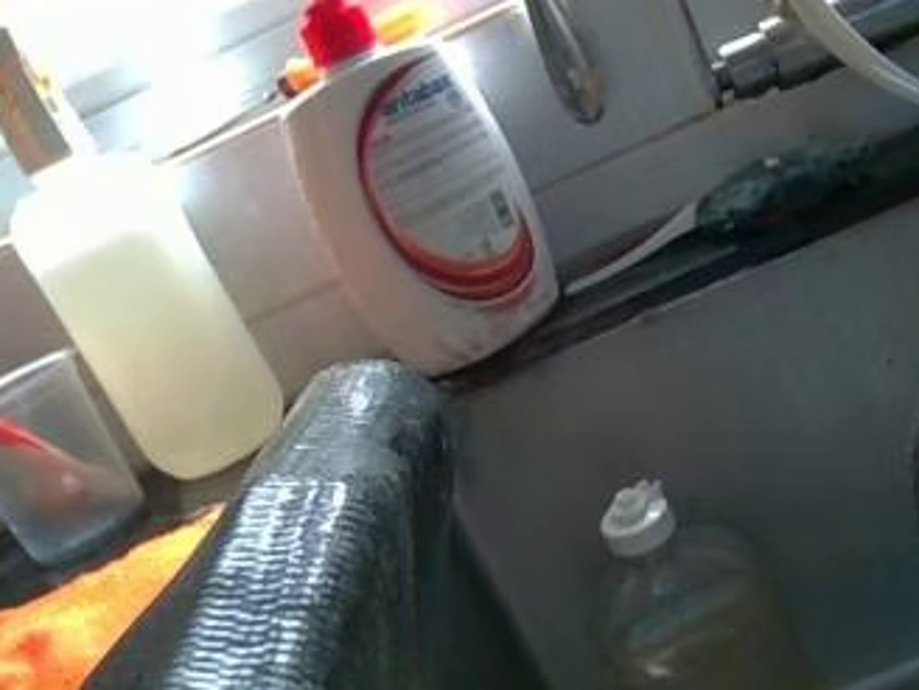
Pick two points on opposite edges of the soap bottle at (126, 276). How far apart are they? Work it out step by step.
Physical span ≈ 19.9 cm
Endpoints: (1, 32), (224, 467)
Span in the image = sqrt((224 - 1)^2 + (467 - 32)^2) = 489 px
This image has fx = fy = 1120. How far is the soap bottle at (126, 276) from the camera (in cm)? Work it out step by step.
Depth = focal length * physical span / span in the image = 1120 * 19.9 / 489 = 45.6 cm
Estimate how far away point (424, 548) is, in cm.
8.5
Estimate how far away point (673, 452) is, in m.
0.48
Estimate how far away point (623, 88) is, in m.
0.51
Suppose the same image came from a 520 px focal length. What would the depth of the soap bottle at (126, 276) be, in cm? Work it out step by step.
Depth = focal length * physical span / span in the image = 520 * 19.9 / 489 = 21.2 cm
